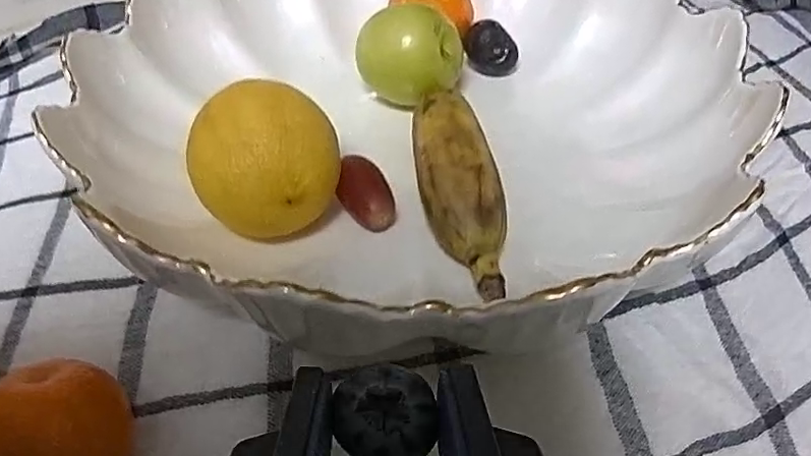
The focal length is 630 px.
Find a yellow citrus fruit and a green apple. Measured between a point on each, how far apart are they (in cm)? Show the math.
Yellow citrus fruit: at (263, 159), depth ≈ 20.0 cm
Green apple: at (410, 52), depth ≈ 26.7 cm
Gap across the image ≈ 7.4 cm
Depth gap = 26.7 - 20.0 = 6.7 cm
Distance = sqrt(gap across the image^2 + depth gap^2) = sqrt(7.4^2 + 6.7^2) = 10.0 cm
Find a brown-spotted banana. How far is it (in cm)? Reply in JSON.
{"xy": [461, 182], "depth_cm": 21.5}
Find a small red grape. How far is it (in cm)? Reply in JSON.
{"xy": [366, 192], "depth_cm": 23.0}
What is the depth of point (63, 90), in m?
0.347
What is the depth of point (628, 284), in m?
0.139
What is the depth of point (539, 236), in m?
0.229
